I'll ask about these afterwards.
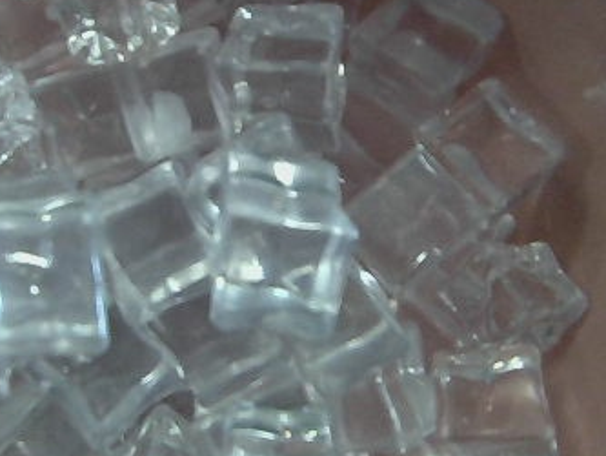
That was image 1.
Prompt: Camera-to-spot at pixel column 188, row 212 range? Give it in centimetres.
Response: 15.5 centimeters

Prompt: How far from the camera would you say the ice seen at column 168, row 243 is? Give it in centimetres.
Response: 15.6 centimeters

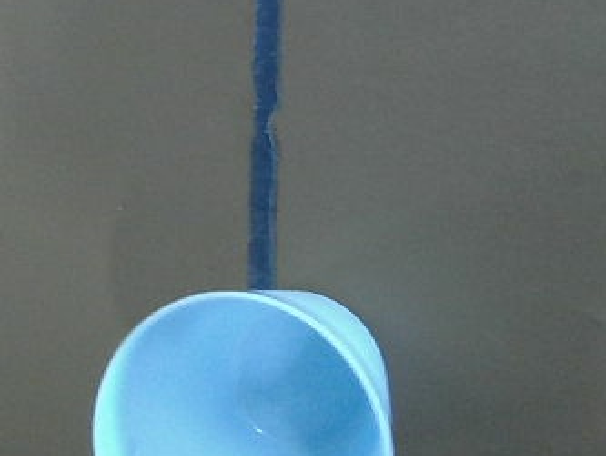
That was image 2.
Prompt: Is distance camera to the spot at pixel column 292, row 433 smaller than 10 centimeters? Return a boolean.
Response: false

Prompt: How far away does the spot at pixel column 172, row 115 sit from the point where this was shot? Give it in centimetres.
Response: 30.1 centimeters

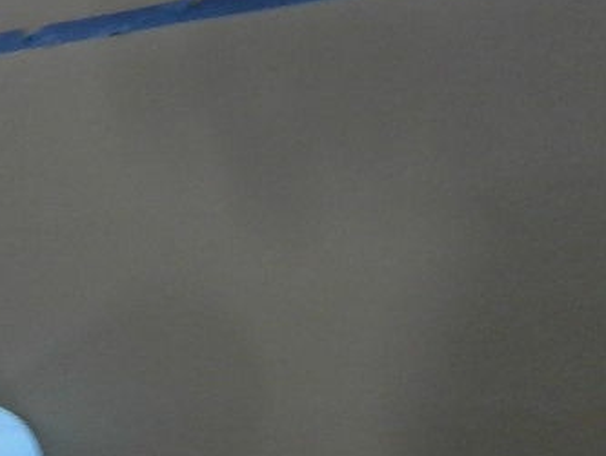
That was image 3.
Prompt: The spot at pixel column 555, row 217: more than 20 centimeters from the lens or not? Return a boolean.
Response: true

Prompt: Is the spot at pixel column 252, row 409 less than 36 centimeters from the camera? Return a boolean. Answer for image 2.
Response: true

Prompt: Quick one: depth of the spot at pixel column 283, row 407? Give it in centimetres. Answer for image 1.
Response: 16.9 centimeters

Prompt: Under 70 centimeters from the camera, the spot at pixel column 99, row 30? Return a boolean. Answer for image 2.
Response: true

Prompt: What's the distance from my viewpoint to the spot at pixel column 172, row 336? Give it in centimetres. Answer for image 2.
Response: 23.3 centimeters

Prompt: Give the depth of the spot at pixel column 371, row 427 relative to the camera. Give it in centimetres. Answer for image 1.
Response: 18.3 centimeters

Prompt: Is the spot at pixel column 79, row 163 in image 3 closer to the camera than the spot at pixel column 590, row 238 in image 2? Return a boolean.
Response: false

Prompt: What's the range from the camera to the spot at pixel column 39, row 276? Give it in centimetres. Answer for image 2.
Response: 31.6 centimeters

